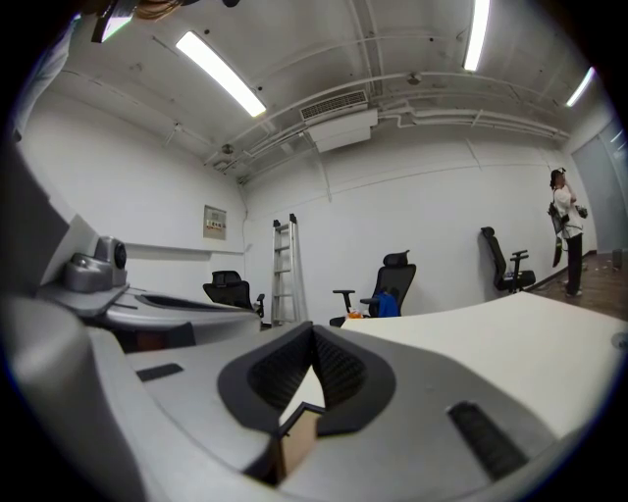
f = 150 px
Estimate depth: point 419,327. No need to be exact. 38 centimetres
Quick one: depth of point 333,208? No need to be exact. 222 centimetres
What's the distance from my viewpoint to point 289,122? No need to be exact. 195 centimetres
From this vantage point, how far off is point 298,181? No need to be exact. 248 centimetres
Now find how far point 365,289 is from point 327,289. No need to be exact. 56 centimetres
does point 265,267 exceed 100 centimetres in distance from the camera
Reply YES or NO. YES
